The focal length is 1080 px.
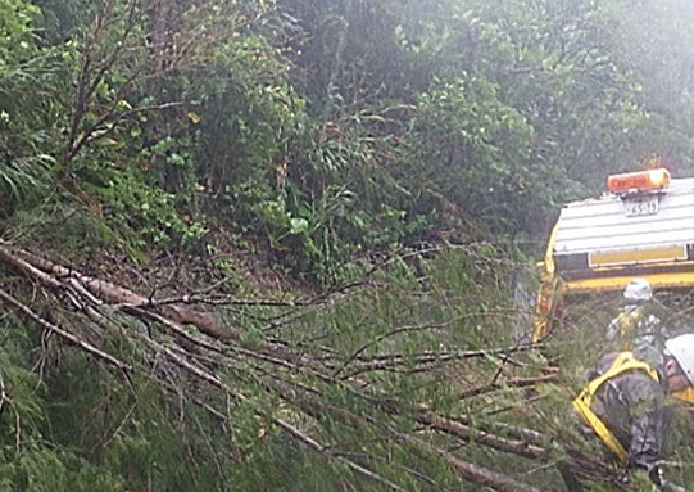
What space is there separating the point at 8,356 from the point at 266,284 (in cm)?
412

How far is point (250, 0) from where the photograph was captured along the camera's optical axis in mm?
11624

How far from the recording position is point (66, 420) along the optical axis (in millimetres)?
5603

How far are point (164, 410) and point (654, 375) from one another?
2.33 meters

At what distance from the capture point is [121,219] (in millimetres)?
8560

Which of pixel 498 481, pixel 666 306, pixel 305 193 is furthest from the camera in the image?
pixel 305 193

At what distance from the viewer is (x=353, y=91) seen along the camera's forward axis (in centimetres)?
1315

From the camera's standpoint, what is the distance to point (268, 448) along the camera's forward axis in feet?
16.2

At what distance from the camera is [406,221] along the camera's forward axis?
491 inches

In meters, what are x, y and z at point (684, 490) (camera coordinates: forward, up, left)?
(4.34, -0.98, -1.35)

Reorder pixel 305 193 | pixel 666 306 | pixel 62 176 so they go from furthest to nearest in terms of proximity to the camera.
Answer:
1. pixel 305 193
2. pixel 62 176
3. pixel 666 306

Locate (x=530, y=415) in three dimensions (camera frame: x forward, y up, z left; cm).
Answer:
(472, -74, -80)

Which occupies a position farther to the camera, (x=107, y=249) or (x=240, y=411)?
(x=107, y=249)

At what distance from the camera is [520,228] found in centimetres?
1332

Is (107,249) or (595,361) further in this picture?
(107,249)

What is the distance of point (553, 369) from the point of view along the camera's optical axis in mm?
4784

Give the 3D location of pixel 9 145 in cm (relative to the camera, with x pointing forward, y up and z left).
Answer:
(787, 73, 247)

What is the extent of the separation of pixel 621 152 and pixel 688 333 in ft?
30.5

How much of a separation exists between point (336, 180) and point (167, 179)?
201 centimetres

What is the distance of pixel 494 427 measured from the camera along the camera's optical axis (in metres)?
4.83

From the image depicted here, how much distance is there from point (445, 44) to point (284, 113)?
10.4 feet

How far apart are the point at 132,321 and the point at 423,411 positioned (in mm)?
1755

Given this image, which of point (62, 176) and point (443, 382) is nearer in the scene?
point (443, 382)
